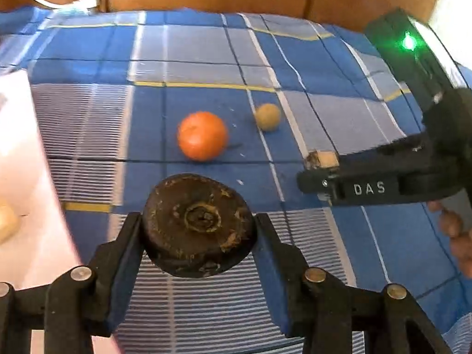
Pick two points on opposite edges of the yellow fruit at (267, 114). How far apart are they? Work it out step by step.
Actual size ≈ 2.8 cm
Edges: (267, 103), (267, 131)
Size in pixels = 131 − 103 = 28 px
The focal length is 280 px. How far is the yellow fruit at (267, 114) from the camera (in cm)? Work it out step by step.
Distance = focal length × actual size ÷ size in pixels = 280 × 2.8 ÷ 28 = 28.0 cm
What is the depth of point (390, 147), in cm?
19.0
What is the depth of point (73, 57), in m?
0.327
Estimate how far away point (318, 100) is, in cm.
32.3
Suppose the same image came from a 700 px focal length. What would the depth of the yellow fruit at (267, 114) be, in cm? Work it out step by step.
Distance = focal length × actual size ÷ size in pixels = 700 × 2.8 ÷ 28 = 70.0 cm
